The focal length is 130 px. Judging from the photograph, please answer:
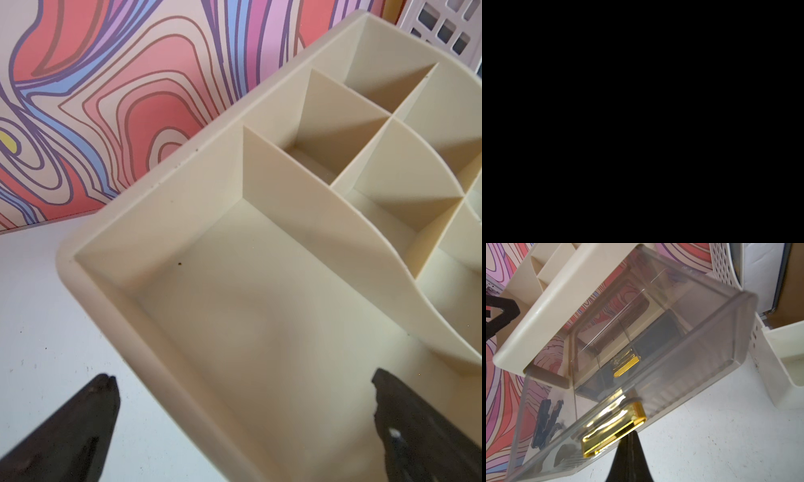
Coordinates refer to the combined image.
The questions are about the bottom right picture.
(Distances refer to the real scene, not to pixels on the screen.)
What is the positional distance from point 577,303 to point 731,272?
235 mm

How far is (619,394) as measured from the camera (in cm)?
8.1

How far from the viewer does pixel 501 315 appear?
0.450ft

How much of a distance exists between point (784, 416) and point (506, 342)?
0.366m

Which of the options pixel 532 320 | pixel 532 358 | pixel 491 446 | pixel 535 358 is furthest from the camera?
pixel 491 446

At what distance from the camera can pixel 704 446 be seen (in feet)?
0.763

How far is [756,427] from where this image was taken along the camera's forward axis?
8.42 inches

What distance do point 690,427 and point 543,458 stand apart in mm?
230

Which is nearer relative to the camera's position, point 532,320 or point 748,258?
point 532,320

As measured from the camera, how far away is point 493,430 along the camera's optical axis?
0.429 m

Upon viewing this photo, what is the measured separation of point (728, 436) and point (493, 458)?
73.1 cm

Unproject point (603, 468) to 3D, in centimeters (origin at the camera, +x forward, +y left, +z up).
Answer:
(29.7, 9.6, -22.6)

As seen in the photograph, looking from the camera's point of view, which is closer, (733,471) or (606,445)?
(606,445)

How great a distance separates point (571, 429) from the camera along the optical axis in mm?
84

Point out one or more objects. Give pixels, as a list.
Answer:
- smoky translucent drawer (704, 350)

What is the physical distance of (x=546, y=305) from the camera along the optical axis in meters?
0.125

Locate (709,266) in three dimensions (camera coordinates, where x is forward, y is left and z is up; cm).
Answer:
(38.7, -17.4, 24.5)

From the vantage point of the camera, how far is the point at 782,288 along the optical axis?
20.9 centimetres
